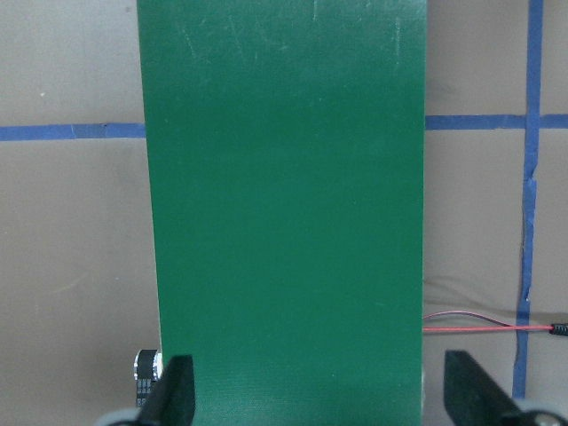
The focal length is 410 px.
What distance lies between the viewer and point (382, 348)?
23.4cm

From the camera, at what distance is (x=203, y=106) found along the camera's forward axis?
0.716 feet

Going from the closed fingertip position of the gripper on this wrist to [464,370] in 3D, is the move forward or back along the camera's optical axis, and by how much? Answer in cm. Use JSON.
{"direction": "back", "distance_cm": 3.1}

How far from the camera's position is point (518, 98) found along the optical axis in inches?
11.32

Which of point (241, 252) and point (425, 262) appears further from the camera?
point (425, 262)

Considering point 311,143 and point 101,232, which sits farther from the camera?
point 101,232

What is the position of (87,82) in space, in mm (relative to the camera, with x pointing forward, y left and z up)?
(287, 138, 91)

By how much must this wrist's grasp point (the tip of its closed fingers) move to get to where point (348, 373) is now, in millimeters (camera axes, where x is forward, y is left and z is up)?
(77, -24, -34)

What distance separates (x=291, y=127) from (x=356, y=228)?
0.213ft

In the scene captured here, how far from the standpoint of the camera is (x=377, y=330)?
9.17 inches

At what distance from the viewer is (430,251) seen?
0.301m

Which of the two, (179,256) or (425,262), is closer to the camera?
(179,256)

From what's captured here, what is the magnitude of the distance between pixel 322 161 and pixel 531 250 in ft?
0.609

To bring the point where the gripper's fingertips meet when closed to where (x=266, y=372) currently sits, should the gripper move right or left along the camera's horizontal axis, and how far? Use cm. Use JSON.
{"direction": "left", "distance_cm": 2.3}

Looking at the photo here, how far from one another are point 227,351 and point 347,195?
0.365 ft

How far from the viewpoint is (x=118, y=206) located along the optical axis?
0.974 ft

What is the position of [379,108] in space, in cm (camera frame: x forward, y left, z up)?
(21.8, -4.9, 5.5)

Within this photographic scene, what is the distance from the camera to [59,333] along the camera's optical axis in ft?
1.011

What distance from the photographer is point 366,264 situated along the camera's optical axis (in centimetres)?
22.8

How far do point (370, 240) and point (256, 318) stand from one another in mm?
78

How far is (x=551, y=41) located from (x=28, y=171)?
37.8cm

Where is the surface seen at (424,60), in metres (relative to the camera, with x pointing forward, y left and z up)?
(0.214, -0.072, 0.079)

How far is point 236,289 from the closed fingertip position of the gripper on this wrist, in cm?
8.2

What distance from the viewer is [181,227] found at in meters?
0.225

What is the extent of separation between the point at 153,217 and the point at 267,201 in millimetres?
62
